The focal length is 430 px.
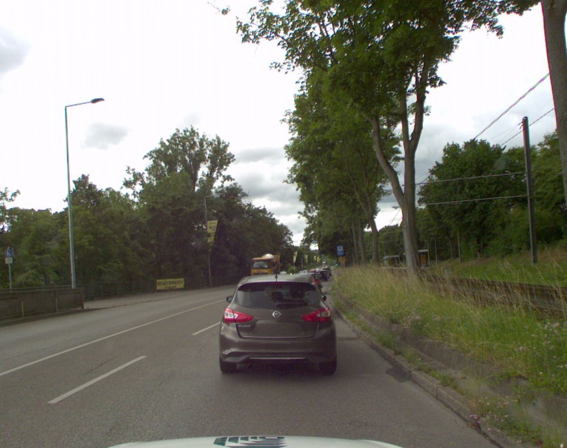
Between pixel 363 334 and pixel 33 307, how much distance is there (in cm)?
1234

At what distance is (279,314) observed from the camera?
603 centimetres

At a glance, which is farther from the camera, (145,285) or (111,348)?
(145,285)

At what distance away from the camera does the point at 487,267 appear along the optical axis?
3968 cm

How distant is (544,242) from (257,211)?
146ft

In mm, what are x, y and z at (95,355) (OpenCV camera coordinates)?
(-3613, 2464, 7713)

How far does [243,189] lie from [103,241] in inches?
1361

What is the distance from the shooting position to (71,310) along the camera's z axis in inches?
679

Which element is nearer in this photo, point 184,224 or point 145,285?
point 145,285

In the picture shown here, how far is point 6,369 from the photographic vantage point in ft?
21.7

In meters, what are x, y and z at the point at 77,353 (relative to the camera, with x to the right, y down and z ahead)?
(-4.07, 2.50, 7.92)

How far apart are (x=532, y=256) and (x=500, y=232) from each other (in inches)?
270

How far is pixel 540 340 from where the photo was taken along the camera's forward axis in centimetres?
452

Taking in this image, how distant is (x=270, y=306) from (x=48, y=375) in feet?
11.8

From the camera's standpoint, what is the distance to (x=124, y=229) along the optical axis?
35508mm

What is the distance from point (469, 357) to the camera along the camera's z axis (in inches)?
214

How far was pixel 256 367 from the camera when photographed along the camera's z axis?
602 cm

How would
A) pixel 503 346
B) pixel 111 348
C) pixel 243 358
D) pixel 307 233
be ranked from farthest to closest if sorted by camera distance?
pixel 307 233 → pixel 111 348 → pixel 243 358 → pixel 503 346

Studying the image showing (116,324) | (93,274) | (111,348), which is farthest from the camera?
(93,274)

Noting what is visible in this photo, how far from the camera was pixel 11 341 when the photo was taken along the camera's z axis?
32.1 feet

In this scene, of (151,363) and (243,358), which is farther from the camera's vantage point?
(151,363)

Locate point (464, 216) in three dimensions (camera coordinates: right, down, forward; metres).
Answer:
(18.62, -0.58, 47.92)

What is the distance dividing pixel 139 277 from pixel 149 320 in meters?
25.0
